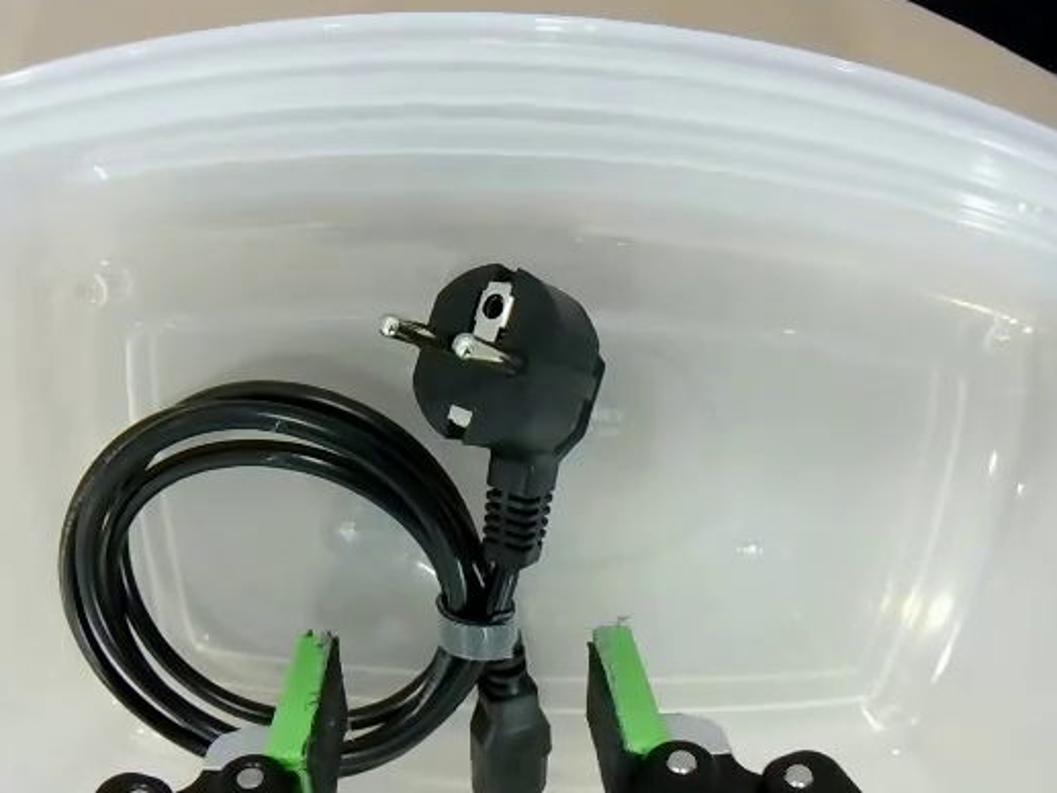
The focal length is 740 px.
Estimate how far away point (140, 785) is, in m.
0.098
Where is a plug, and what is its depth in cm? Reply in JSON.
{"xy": [508, 364], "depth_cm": 14.1}
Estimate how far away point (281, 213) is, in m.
0.165
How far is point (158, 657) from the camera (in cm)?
20.6
